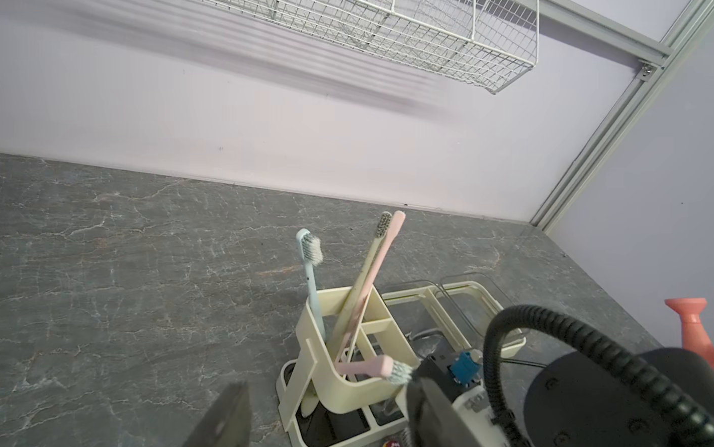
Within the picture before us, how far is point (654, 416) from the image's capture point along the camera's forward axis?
120 mm

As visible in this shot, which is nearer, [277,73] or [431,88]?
[277,73]

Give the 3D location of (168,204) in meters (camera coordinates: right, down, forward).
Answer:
(-0.270, -0.026, 0.456)

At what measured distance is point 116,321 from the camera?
311 millimetres

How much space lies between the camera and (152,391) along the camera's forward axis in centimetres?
28.1

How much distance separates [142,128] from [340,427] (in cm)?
47.4

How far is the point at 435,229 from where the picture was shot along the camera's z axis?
68.0cm

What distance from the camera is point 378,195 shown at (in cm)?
70.9

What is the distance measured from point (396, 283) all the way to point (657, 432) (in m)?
0.40

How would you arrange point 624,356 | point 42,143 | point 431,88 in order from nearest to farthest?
1. point 624,356
2. point 42,143
3. point 431,88

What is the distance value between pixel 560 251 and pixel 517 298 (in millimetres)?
279

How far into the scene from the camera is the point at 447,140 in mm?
691

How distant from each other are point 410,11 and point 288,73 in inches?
8.10

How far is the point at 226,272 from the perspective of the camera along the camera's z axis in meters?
0.41

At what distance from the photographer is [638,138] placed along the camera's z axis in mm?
760

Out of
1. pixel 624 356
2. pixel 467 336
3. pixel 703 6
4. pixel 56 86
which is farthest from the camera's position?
pixel 703 6

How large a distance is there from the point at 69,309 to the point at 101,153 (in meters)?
0.28

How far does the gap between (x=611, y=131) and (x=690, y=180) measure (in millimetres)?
161

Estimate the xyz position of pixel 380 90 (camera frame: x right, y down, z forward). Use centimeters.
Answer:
(3.7, -21.6, 58.4)

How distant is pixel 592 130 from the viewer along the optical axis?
31.47 inches

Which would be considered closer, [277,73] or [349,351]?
[349,351]

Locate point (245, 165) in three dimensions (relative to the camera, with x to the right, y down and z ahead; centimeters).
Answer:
(-19.9, -9.7, 57.6)

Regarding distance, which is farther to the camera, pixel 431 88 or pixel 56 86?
pixel 431 88
